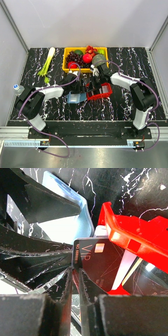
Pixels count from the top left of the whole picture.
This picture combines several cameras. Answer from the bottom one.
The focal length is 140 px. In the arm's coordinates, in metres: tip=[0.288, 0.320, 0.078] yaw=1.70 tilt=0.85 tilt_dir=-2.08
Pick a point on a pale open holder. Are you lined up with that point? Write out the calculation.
Pale open holder: at (65, 224)
Spot straight below the gripper: (76, 271)
Offset right in the image ≈ -0.076 m
Offset up in the image ≈ 0.032 m
Image right, in the arm's axes = (cos(yaw), sin(yaw)) = (cos(1.70), sin(1.70)) = (-0.129, 0.992)
Image up, in the arm's axes = (-sin(yaw), cos(yaw)) = (-0.992, -0.129)
Move = offset right * image right + offset up * image up = -0.076 * (-0.129, 0.992) + 0.032 * (-0.992, -0.129) = (-0.022, -0.080) m
New position = tip + move = (0.288, 0.320) + (-0.022, -0.080) = (0.266, 0.240) m
Length of the move = sqrt((-0.022)^2 + (-0.080)^2) = 0.083 m
Lined up (within 0.02 m)? 0.083 >= 0.02, so no
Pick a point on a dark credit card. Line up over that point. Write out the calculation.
Dark credit card: at (102, 260)
Spot straight below the gripper: (76, 271)
Offset right in the image ≈ 0.021 m
Offset up in the image ≈ 0.011 m
Image right, in the arm's axes = (cos(yaw), sin(yaw)) = (cos(1.70), sin(1.70)) = (-0.129, 0.992)
Image up, in the arm's axes = (-sin(yaw), cos(yaw)) = (-0.992, -0.129)
Move = offset right * image right + offset up * image up = 0.021 * (-0.129, 0.992) + 0.011 * (-0.992, -0.129) = (-0.014, 0.019) m
New position = tip + move = (0.288, 0.320) + (-0.014, 0.019) = (0.274, 0.339) m
Length of the move = sqrt((-0.014)^2 + 0.019^2) = 0.024 m
Lined up before the move (within 0.02 m)? 0.024 >= 0.02, so no
